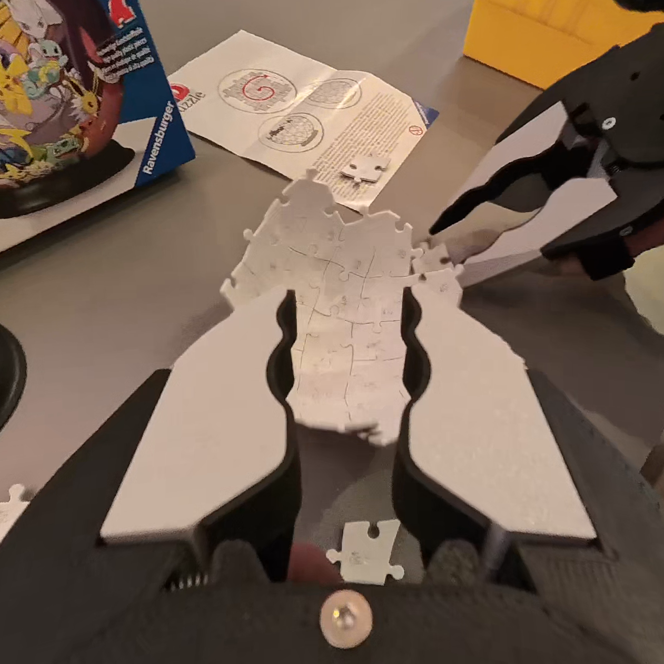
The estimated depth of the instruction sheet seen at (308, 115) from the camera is 0.342 m.
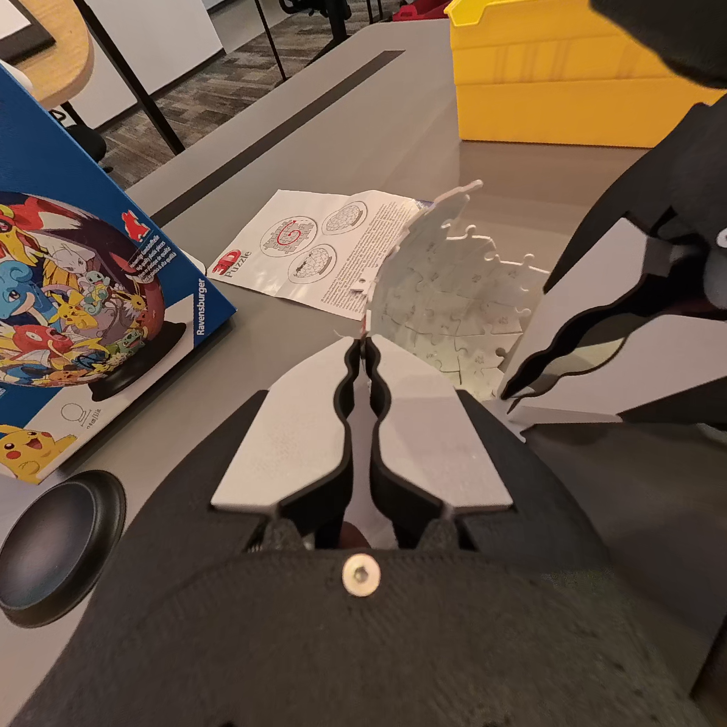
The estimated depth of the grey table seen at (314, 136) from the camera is 0.427 m.
